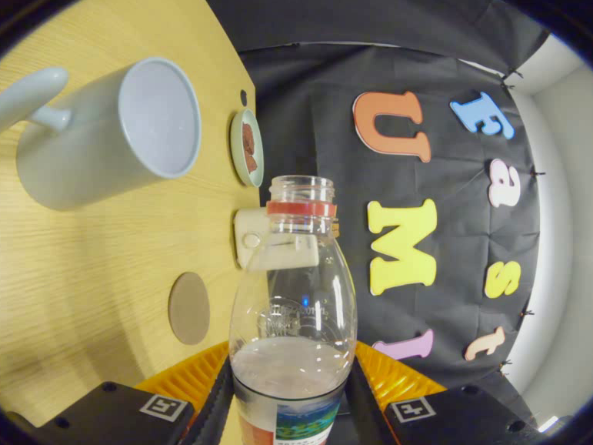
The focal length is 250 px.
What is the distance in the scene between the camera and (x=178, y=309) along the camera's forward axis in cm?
22.9

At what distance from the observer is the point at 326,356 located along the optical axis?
91mm

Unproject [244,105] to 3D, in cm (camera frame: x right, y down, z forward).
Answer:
(-15.0, -40.1, 66.4)

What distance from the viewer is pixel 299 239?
105 millimetres

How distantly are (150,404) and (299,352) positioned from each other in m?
0.065

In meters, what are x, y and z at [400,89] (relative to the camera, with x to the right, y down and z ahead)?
(0.410, -0.617, 0.809)

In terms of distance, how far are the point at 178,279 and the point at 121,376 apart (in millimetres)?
141

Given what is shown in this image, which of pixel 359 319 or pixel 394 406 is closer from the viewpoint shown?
pixel 394 406

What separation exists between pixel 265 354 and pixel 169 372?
4.9cm

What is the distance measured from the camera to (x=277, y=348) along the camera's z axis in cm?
9.0

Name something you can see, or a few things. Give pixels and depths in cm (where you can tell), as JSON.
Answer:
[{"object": "pale block", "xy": [251, 237], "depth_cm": 43.9}, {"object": "small dish", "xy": [247, 147]}, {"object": "round brown coaster", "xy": [189, 308], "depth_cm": 25.2}, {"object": "wooden table", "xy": [61, 268]}, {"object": "pale grey-blue cup", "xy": [111, 137]}]

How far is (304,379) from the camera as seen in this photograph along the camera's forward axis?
8.6 cm

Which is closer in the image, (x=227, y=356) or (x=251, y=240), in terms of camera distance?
(x=227, y=356)

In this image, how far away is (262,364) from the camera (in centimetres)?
8.9

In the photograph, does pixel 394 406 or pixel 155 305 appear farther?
pixel 155 305

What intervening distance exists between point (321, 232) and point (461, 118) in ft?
3.771

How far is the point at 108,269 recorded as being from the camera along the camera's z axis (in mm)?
146

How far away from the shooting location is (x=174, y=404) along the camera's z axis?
2.22 inches
